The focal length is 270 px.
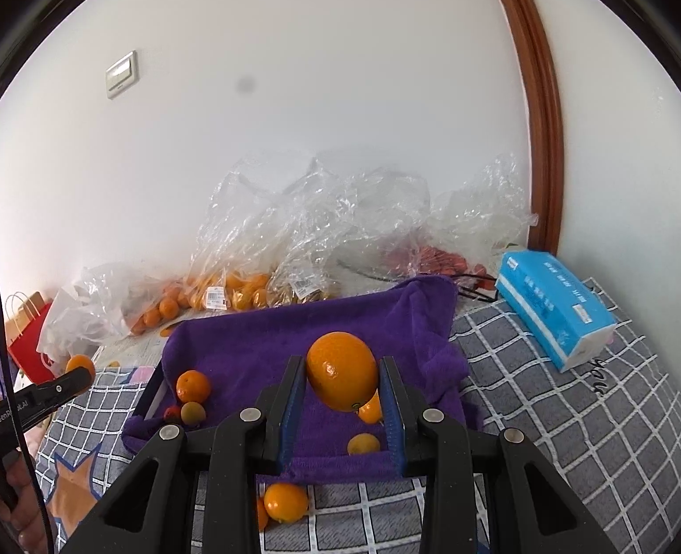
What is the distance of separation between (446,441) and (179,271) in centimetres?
57.6

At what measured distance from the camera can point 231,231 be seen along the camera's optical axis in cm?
41.1

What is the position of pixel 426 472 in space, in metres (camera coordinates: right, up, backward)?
(0.025, -0.055, -0.060)

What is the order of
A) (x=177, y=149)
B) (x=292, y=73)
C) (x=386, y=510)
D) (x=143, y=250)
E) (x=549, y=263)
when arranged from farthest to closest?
(x=143, y=250) → (x=177, y=149) → (x=292, y=73) → (x=549, y=263) → (x=386, y=510)

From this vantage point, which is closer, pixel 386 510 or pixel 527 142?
pixel 386 510

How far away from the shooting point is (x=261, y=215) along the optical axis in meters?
0.413

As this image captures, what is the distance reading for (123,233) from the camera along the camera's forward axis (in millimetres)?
453

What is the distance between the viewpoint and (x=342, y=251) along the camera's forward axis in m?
0.356

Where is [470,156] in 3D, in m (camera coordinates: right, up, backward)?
(0.238, 0.226, -0.426)

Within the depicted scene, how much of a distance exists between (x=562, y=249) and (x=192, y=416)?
684 mm

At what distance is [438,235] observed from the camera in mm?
412

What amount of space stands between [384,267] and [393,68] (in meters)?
0.342

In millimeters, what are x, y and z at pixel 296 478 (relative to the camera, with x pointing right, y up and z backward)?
(-34, -152, -163)

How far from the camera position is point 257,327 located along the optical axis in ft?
1.120

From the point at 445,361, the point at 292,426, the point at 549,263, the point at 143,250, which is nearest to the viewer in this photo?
the point at 292,426

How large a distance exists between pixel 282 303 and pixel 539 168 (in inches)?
21.51

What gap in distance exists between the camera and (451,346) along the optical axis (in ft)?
0.762

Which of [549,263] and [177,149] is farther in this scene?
[177,149]

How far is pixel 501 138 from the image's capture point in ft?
1.336

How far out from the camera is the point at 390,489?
15.8cm

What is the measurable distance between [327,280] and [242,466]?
1.054ft

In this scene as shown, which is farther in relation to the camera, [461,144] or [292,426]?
[461,144]

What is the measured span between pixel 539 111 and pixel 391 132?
12.16 inches
